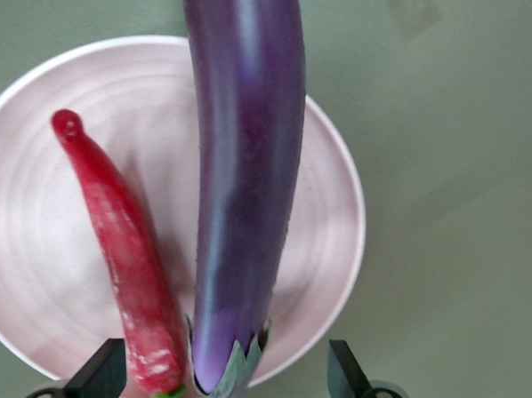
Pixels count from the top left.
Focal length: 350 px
Before approaching the pink plate at pixel (34, 266), how far must I move horizontally and vertically to be lined up? Report lengths in centimeters.
Left: 10.5 centimetres, then up: 3.4 centimetres
does the gripper need to shift right to line up with the red chili at pixel (124, 258)
Answer yes or no.
No
What's the left-right, up-down, front-back correction to get the jaws on the purple eggplant at pixel (242, 195)? Report lengths in centimeters.
Right: 0.8 centimetres, then up: 7.4 centimetres, then back: 4.2 centimetres
For alignment with the red chili at pixel (124, 258), how much vertical motion in the tool frame does the gripper need? Report lengths in centimeters.
Up: 4.2 centimetres
